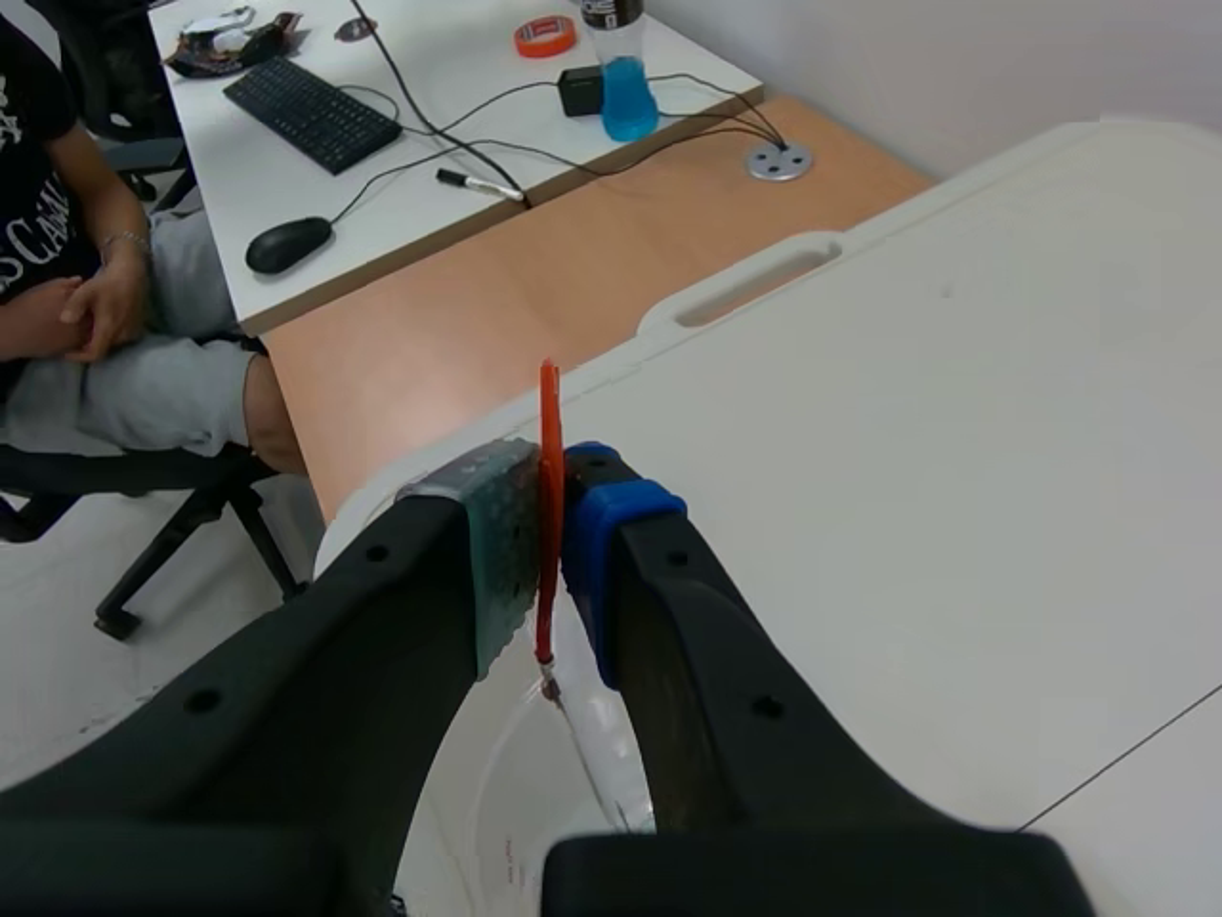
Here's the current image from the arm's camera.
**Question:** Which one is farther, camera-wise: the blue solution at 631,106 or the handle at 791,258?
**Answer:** the blue solution

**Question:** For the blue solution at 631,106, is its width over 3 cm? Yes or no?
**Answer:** yes

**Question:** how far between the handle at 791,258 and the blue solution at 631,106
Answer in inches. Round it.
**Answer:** ~22 in

